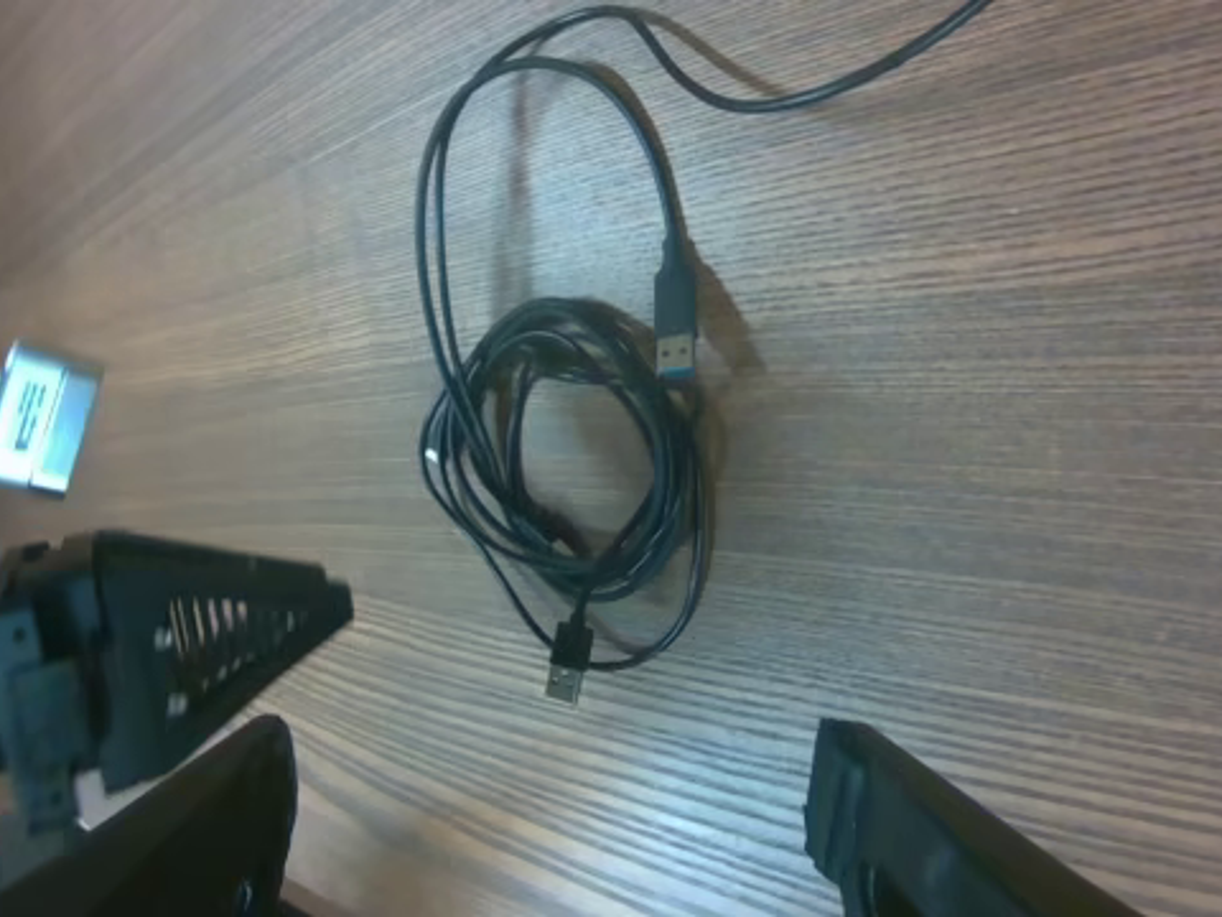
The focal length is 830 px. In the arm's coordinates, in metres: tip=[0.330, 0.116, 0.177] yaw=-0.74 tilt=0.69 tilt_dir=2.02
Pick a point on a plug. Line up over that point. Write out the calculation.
Plug: pixel (576, 638)
Going straight down, the gripper lands at: (956, 480)
Gap right in the image ~ -0.135 m
Gap up in the image ~ -0.083 m
Image right, in the arm's axes = (cos(yaw), sin(yaw)) = (cos(-0.74), sin(-0.74)) = (0.738, -0.674)
Image up, in the arm's axes = (-sin(yaw), cos(yaw)) = (0.674, 0.738)
Move = gap right * image right + gap up * image up = -0.135 * (0.738, -0.674) + (-0.083) * (0.674, 0.738) = (-0.156, 0.030) m
Target = tip + move = (0.330, 0.116) + (-0.156, 0.030) = (0.174, 0.146) m
Distance to move = sqrt((-0.156)**2 + 0.030**2) = 0.159 m
Lined up before the move (within 0.02 m)? 0.159 >= 0.02, so no
